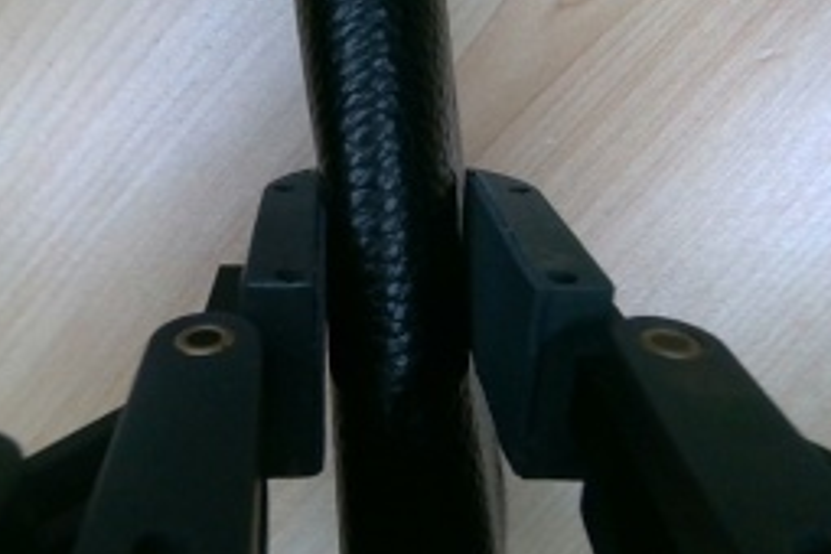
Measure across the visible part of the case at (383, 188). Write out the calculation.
Actual size ~ 2.1 cm
Edges: (323, 194), (465, 182)
Size in pixels = sqrt((465 - 323)**2 + (194 - 182)**2) = 143 px
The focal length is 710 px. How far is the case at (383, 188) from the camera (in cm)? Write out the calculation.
Depth = focal length * actual size / size in pixels = 710 * 2.1 / 143 = 10.4 cm
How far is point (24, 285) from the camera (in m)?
0.193
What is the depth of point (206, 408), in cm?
6.2
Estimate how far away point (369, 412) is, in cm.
9.1
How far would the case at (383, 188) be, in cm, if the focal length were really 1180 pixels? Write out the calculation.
Depth = focal length * actual size / size in pixels = 1180 * 2.1 / 143 = 17.3 cm
